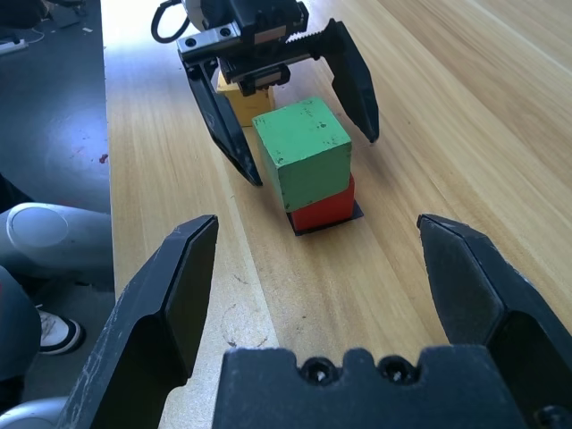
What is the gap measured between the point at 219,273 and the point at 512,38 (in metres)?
0.35

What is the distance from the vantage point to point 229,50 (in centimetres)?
20.6

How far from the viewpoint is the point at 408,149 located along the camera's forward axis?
272mm

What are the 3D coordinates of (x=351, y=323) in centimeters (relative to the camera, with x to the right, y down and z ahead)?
(3.9, 6.1, 20.0)

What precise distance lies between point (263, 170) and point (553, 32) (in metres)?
0.32

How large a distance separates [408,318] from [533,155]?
16.4cm

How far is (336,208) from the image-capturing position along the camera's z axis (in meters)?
0.23

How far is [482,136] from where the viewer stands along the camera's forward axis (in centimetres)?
27.2

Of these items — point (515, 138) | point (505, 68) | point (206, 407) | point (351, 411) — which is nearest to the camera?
point (351, 411)

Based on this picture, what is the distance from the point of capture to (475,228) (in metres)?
0.23

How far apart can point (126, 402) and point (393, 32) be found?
1.307ft

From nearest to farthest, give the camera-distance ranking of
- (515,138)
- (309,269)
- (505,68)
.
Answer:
(309,269), (515,138), (505,68)

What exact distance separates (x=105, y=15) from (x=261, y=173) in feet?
1.10

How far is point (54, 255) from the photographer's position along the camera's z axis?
0.41 metres

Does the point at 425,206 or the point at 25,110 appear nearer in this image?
the point at 425,206

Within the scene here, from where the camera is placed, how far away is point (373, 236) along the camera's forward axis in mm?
232

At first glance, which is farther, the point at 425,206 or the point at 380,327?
the point at 425,206

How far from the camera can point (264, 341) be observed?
0.650ft

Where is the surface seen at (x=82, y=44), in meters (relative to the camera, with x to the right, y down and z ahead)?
(-1.082, -0.922, 1.873)

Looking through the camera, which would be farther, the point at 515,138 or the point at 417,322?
the point at 515,138

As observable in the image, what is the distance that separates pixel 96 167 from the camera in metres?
1.34

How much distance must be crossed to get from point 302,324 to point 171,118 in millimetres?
218

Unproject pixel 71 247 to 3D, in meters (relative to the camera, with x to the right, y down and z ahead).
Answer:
(-0.260, 0.040, 0.427)
